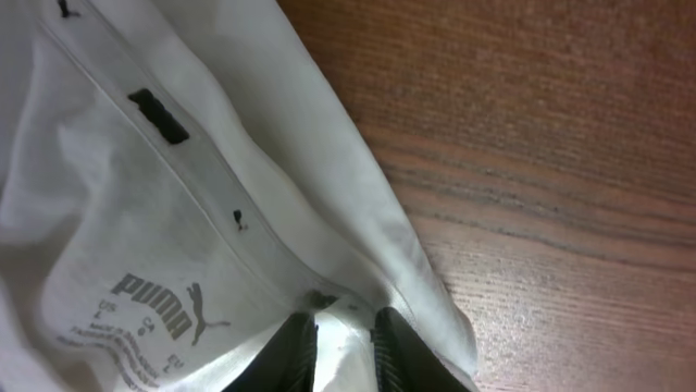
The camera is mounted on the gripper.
Find the depth of pixel (396, 213). Use meters. No need to be exact. Leave out the unit. 0.12
How far is pixel (230, 71) from where the picture was taken? Use meters. No need to be exact. Leave out the unit. 0.11
Please tell me the depth of pixel (24, 63) as seen from the camera. Use meters. No need to be exact. Leave out the unit. 0.10
Estimate the distance between the camera and pixel (409, 32). Use meters. No need to be exact. Leave out the unit. 0.12
Q: distance between pixel (512, 152) and pixel (409, 32)? Use meters. No need to be exact. Leave out the unit. 0.06
Please verify whether the lens is less than 0.18 m from pixel (308, 277). yep
Pixel (512, 152) is less than 0.09 m from camera, true? nope
